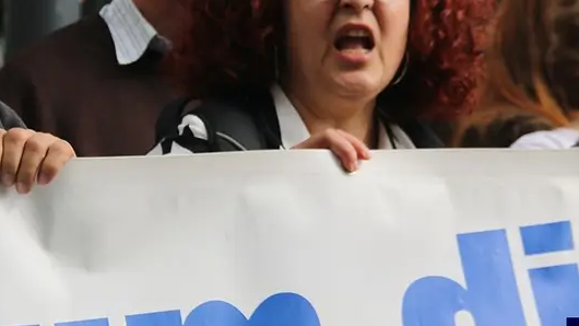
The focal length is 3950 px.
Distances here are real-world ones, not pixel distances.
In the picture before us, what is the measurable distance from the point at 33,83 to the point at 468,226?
2.25 m

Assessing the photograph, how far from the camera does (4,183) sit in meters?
6.11

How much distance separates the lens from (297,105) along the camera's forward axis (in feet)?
22.4

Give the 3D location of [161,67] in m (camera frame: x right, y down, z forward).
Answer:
(-0.27, -0.20, 8.42)

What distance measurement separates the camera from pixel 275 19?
6778mm

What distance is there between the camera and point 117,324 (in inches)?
242

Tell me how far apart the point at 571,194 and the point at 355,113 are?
0.40 metres

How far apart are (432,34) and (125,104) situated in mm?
1838

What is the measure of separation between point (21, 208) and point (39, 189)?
55mm

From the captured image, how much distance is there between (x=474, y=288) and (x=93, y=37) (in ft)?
8.61

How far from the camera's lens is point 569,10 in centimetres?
875

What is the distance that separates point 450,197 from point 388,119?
447 mm

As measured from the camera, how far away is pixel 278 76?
6.89 meters

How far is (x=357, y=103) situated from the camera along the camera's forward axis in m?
6.70

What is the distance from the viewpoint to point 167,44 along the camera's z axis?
8942 mm

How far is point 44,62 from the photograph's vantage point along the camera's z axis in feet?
28.8

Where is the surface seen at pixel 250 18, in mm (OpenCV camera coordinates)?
(-66, -248, 6767)

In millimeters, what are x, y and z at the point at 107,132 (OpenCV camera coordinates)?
(-394, -65, 8554)
